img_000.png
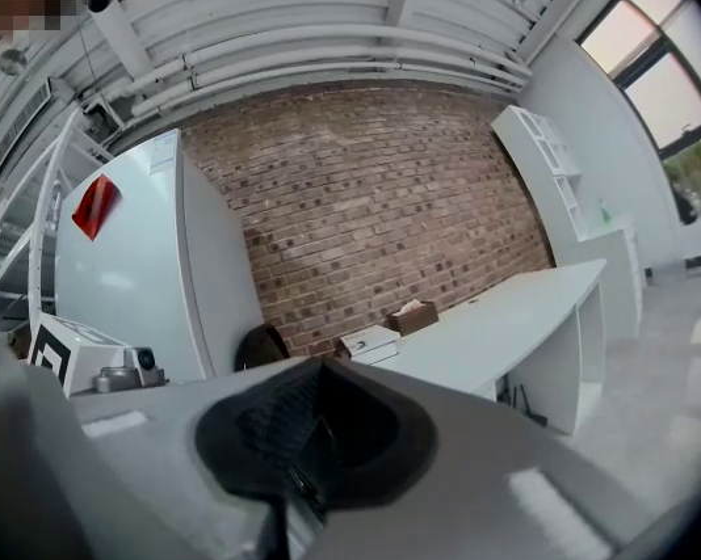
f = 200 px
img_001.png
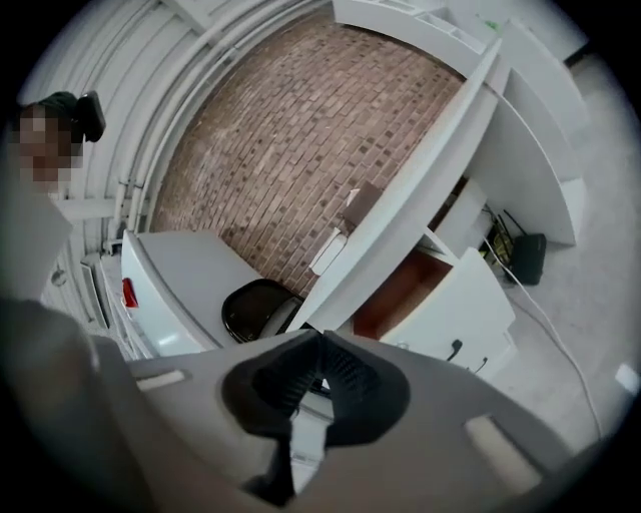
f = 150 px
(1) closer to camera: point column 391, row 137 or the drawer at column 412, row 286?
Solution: drawer at column 412, row 286
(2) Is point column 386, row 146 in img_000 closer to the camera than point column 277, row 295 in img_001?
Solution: No
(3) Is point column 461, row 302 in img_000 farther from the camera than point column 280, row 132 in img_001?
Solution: Yes
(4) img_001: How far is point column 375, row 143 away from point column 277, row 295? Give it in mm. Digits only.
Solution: 988
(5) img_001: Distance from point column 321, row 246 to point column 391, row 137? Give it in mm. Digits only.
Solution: 763
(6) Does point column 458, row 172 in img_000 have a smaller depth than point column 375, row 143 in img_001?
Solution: No
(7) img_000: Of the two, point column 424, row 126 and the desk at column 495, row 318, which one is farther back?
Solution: point column 424, row 126
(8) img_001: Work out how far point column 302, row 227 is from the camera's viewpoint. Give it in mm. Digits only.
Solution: 862
